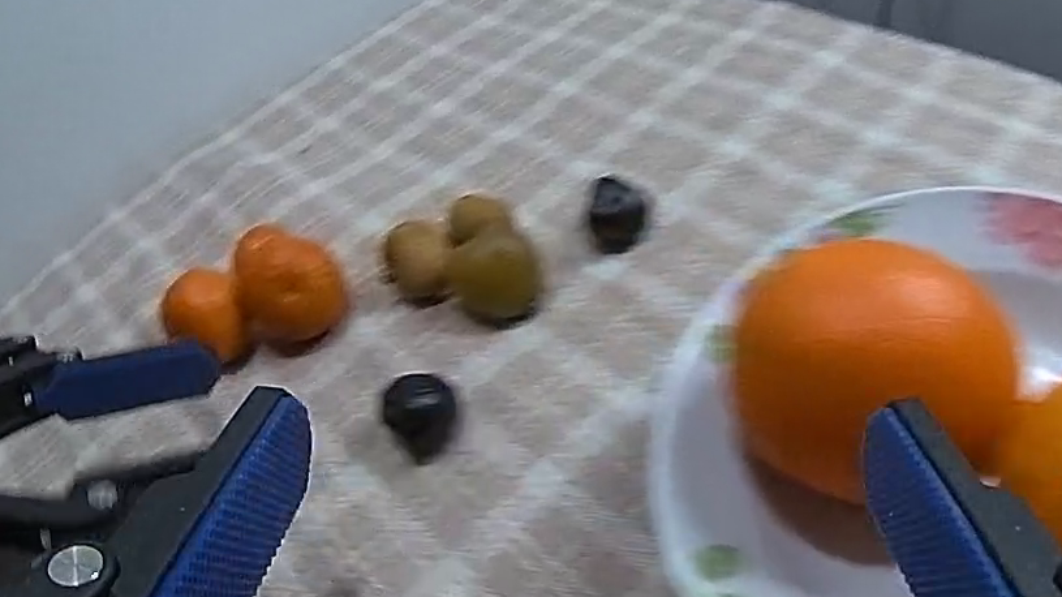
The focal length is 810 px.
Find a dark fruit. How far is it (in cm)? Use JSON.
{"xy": [417, 409], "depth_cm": 23.0}
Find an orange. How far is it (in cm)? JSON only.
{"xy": [845, 333], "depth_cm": 16.3}
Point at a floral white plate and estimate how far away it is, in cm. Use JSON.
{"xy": [786, 580], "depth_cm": 16.8}
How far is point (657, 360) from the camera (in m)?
0.251
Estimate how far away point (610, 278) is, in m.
0.284
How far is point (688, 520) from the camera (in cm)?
17.5
